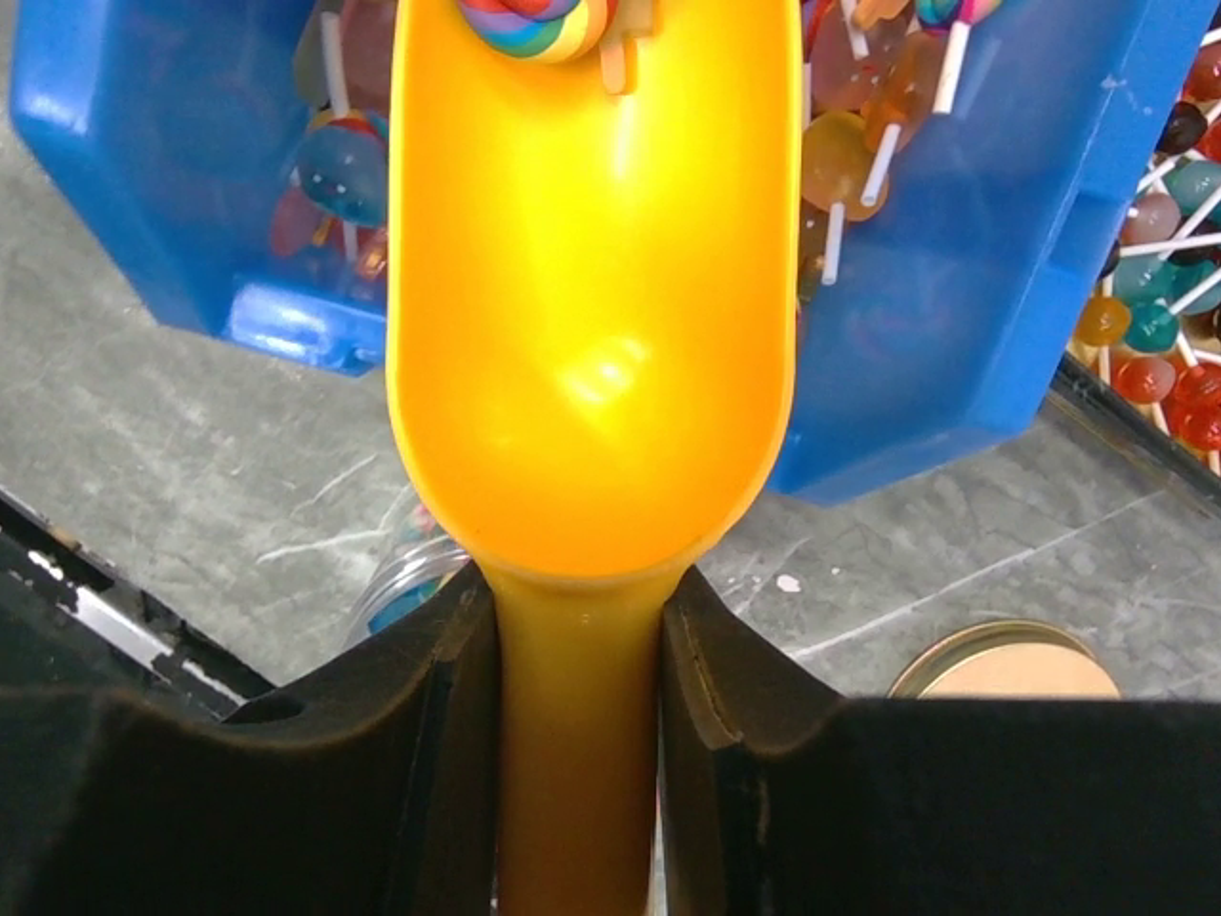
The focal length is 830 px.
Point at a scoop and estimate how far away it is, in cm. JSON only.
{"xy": [594, 208], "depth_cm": 13.2}
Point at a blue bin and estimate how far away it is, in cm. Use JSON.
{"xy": [155, 104], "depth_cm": 11.9}
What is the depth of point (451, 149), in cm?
12.5
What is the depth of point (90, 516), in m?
0.24
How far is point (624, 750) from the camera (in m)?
0.11
